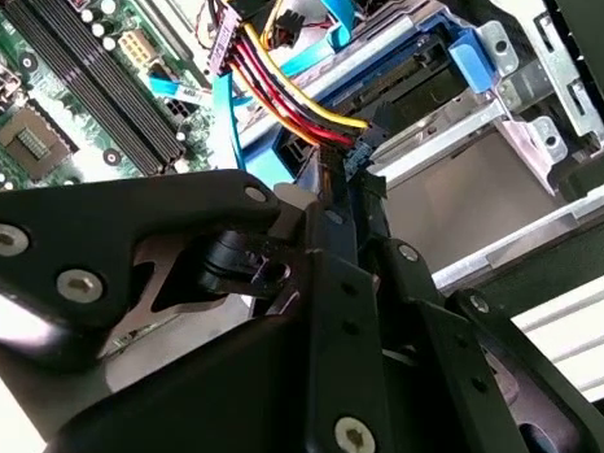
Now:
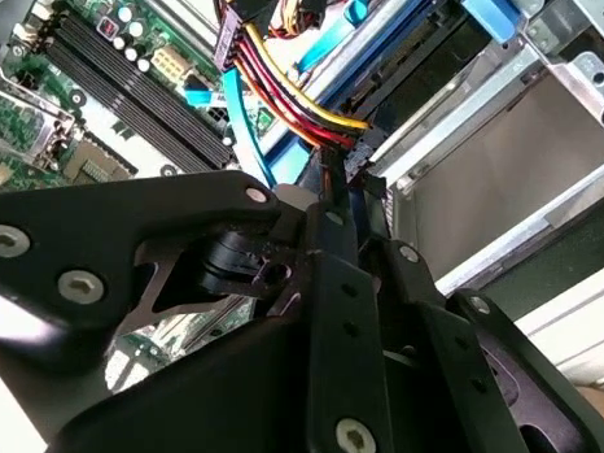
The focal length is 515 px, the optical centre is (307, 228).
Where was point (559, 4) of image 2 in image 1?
[527, 70]
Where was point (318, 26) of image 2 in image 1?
[291, 45]
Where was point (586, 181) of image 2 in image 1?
[526, 229]
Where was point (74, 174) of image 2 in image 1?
[7, 140]
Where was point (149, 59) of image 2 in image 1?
[116, 38]
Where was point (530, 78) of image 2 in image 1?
[475, 132]
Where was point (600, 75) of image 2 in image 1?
[552, 139]
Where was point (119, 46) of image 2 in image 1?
[87, 19]
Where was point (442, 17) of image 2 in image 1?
[428, 59]
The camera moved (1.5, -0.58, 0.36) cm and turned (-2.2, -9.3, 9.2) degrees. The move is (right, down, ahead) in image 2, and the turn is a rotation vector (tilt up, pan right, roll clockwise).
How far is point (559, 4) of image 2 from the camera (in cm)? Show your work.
Same point in image 1: (527, 70)
Lens distortion: small
With the camera's turn undone = (527, 70) rotated by (2.2, 9.3, -9.2) degrees = (604, -10)
Disparity in x = 604 − 559 = 45 px
Pixels from centre = 604 − 307 = 297 px
Depth = (focal length × move right − pixels from centre × move ahead) ÷ disparity = (515 × 1.5 − 297 × 0.36) ÷ 45 = (772.5 − 106.92) ÷ 45 = 665.58 ÷ 45 = 14.8 cm
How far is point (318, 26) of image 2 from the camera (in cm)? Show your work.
Same point in image 1: (291, 45)
Lens distortion: small
With the camera's turn undone = (291, 45) rotated by (2.2, 9.3, -9.2) degrees = (344, 20)
Disparity in x = 344 − 318 = 26 px
Pixels from centre = 344 − 307 = 37 px
Depth = (focal length × move right − pixels from centre × move ahead) ÷ disparity = (515 × 1.5 − 37 × 0.36) ÷ 26 = (772.5 − 13.32) ÷ 26 = 759.18 ÷ 26 = 29.2 cm
